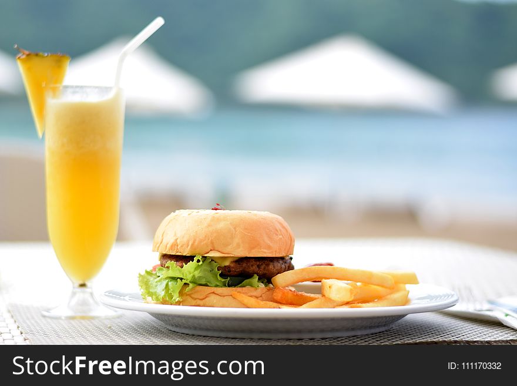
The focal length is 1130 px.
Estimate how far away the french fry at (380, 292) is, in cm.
83.6
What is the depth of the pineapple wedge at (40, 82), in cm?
94.9
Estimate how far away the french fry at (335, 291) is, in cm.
81.0
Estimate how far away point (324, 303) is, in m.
0.817
